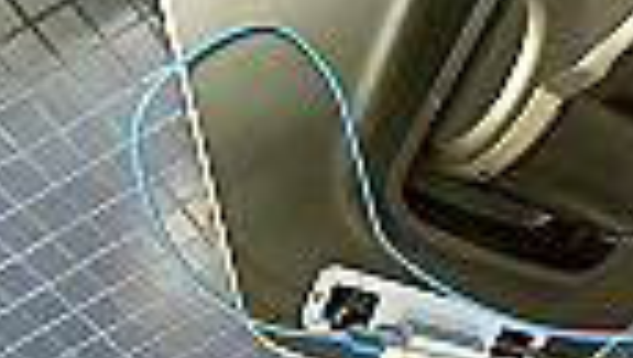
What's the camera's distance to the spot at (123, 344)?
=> about 28.0 in
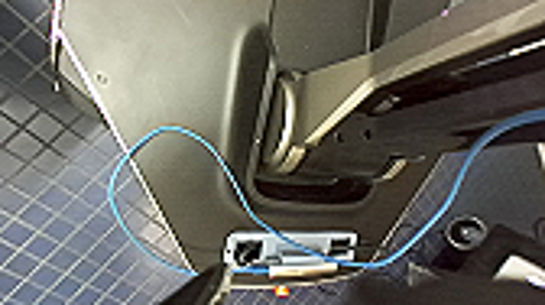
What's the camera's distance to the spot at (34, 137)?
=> about 21.7 in
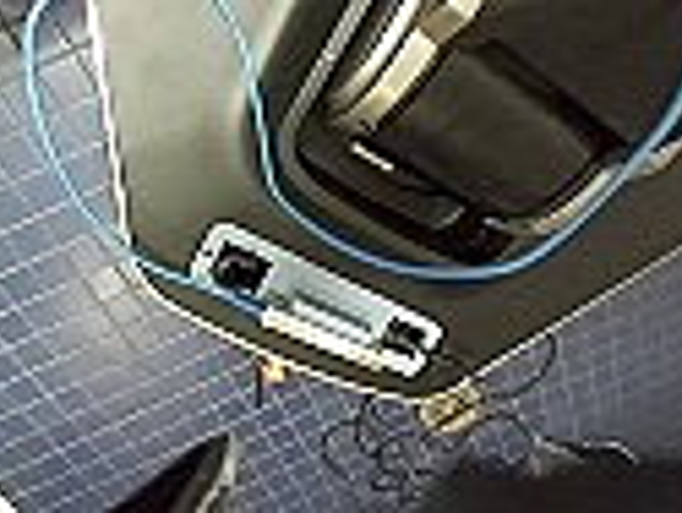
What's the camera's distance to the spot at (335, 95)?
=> about 11.7 in
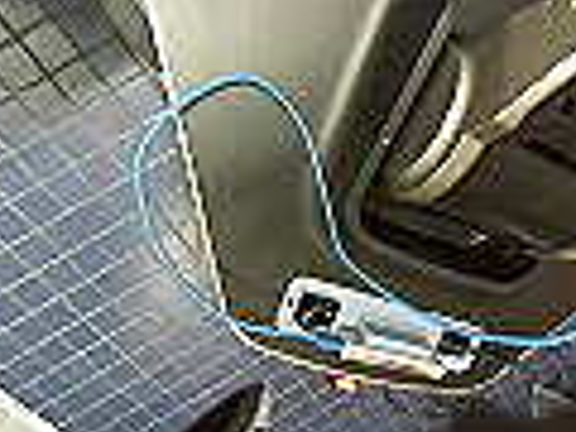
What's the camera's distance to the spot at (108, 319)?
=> about 27.9 in
